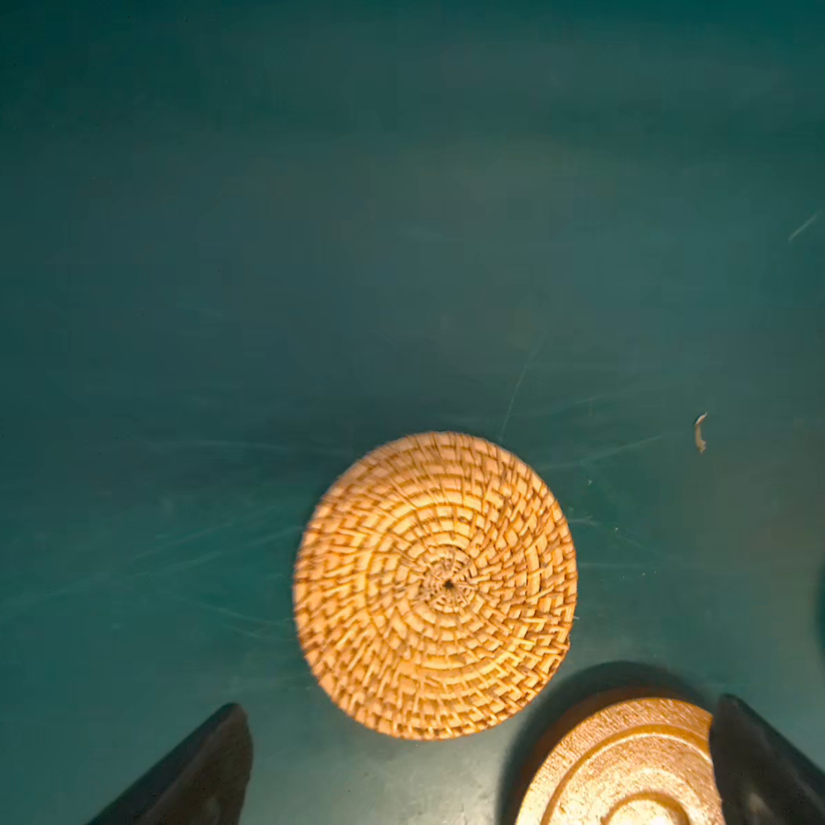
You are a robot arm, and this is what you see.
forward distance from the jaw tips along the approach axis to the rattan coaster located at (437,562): 2.7 in
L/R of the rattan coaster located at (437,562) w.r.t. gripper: left
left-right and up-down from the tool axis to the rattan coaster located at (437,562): left by 0.6 in; down by 1.2 in
